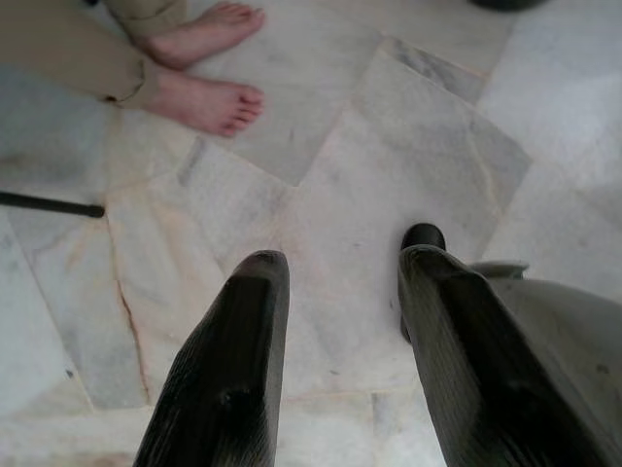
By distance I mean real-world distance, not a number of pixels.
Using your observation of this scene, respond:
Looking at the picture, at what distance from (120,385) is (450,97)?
2.508 ft

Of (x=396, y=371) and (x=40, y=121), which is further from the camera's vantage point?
(x=40, y=121)

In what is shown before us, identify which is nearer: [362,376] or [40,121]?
[362,376]

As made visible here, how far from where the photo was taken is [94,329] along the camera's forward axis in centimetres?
70.5

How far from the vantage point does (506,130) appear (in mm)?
666

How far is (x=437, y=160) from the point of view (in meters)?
0.668

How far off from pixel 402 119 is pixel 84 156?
60.2cm

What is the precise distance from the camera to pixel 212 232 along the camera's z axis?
69.2cm

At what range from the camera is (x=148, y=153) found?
2.384 feet

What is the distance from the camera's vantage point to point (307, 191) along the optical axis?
68.3 centimetres

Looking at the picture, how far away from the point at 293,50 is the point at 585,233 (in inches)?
23.10

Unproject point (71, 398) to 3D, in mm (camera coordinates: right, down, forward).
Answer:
(-435, 302, 702)

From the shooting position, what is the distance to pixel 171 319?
687 millimetres

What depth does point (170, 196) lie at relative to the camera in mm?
709

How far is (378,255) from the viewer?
2.170 ft

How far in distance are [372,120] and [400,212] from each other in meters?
0.168

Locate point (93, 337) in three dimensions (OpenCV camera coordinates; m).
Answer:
(-0.396, 0.192, 0.704)

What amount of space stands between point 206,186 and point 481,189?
47.1 cm

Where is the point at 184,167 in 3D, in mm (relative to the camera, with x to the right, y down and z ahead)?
(-235, -111, 712)

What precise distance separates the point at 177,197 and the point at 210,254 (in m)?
0.120
